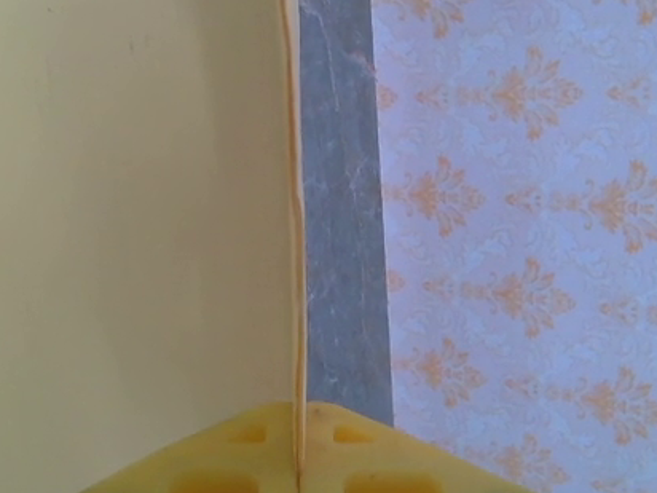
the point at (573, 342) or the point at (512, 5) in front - the point at (512, 5)
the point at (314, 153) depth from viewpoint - 35.6 cm
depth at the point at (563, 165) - 40.8 cm
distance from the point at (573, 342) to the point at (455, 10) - 24.2 cm
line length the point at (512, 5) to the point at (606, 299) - 20.3 cm
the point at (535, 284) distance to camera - 44.5 cm
